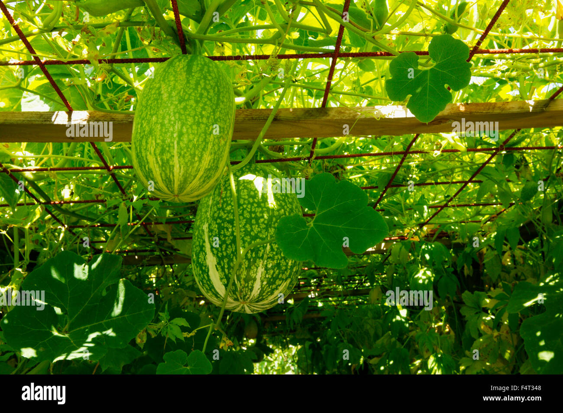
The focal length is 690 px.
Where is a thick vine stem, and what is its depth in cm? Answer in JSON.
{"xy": [264, 127], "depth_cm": 134.0}
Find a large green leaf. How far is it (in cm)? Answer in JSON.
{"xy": [330, 224], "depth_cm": 129.4}
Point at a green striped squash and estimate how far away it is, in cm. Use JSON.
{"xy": [183, 129], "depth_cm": 119.3}
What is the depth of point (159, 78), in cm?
122.6
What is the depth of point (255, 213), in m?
1.458
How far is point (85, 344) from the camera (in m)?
1.370
